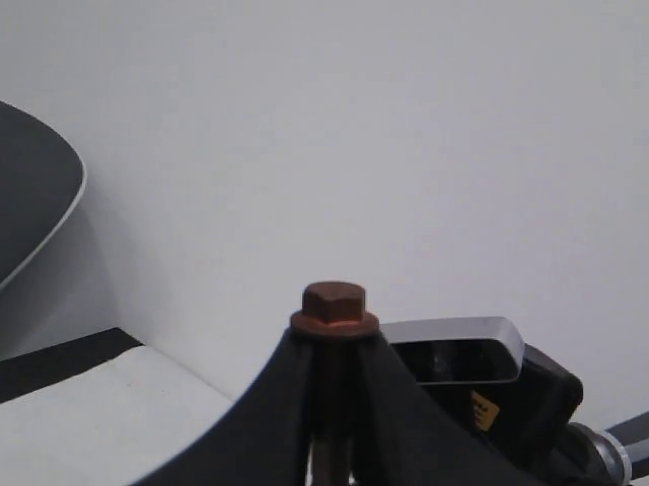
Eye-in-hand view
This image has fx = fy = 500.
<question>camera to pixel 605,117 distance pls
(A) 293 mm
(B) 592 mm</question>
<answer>B</answer>
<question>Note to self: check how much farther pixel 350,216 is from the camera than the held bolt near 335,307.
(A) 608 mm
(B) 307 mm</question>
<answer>A</answer>
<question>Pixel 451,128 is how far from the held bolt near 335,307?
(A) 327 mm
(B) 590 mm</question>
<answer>B</answer>
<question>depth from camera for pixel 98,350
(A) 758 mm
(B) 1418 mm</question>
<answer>A</answer>
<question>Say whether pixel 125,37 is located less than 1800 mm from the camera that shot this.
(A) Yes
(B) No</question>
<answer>A</answer>
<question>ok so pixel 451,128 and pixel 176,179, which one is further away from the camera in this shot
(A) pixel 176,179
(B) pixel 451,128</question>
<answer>A</answer>
